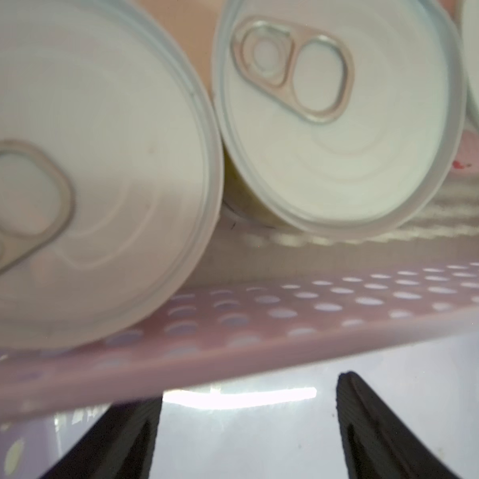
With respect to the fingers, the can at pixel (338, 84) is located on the right.
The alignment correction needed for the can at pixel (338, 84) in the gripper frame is 2.5 centimetres to the right and 8.9 centimetres up.
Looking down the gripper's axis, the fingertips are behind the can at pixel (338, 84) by 2.0 centimetres.
